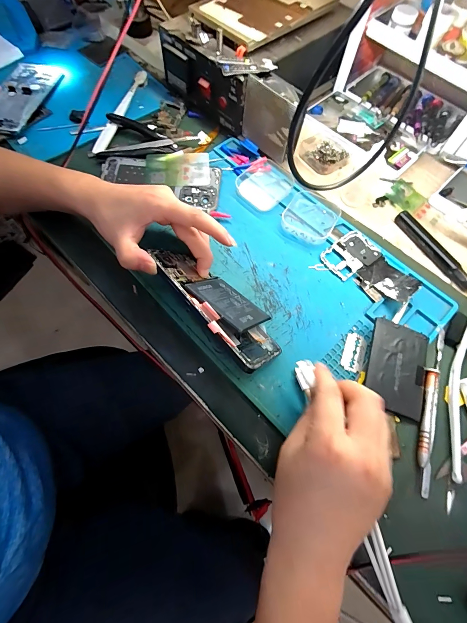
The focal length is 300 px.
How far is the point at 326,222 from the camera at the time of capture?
385 mm

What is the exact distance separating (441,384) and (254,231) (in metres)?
0.270

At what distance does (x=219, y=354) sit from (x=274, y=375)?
61 mm

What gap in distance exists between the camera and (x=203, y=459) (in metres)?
0.931

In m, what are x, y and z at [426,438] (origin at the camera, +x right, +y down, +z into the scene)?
(0.182, 0.120, 0.281)

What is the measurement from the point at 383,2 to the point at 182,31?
0.288 metres

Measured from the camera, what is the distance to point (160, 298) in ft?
1.122

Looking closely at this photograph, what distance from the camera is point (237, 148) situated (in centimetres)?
43.7

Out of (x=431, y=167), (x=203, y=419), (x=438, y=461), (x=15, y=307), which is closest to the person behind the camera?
(x=438, y=461)

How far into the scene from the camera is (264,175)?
41.4 cm

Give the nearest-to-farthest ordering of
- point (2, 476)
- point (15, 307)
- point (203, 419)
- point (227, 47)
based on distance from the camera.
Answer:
point (2, 476) → point (227, 47) → point (203, 419) → point (15, 307)

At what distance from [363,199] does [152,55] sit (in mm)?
452

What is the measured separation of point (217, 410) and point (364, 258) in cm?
24.8

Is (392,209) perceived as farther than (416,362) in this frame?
Yes

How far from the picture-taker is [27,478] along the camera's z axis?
370 mm

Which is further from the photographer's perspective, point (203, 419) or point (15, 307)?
point (15, 307)

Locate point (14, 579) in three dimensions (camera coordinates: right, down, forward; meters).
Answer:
(-0.247, 0.303, 0.337)

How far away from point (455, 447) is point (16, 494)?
47.3 cm

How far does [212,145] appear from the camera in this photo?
445 millimetres

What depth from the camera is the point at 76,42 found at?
1.737 ft

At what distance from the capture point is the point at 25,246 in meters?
1.193

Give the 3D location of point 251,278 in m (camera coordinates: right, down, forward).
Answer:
(0.021, -0.039, 0.352)

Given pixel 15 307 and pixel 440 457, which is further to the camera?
pixel 15 307
